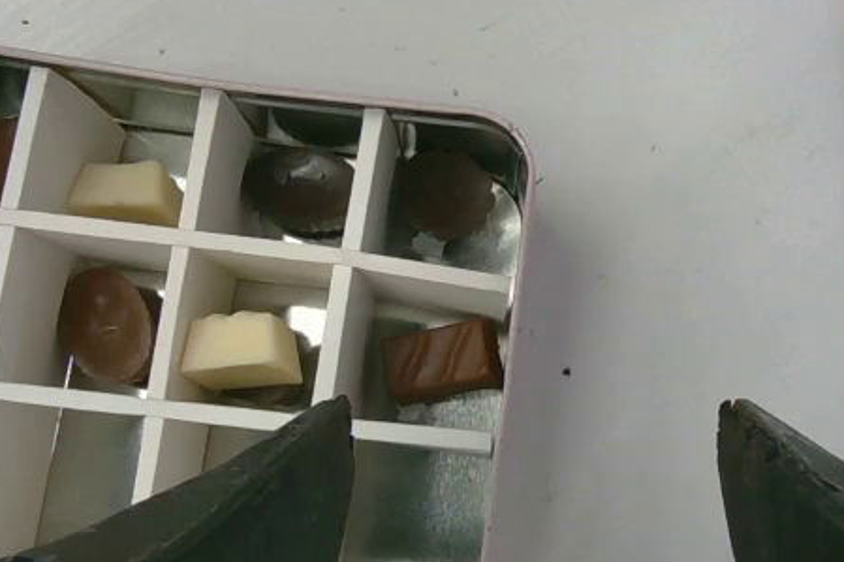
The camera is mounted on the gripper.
Does the extended centerline of the gripper come within 3 cm of the chocolate at x=442, y=359?
no

How deep is the chocolate at x=442, y=359 relative to the fingertips, in the gripper's pointing direction in cm? Roughly is fine. Tell me briefly.
About 6 cm, forward only.

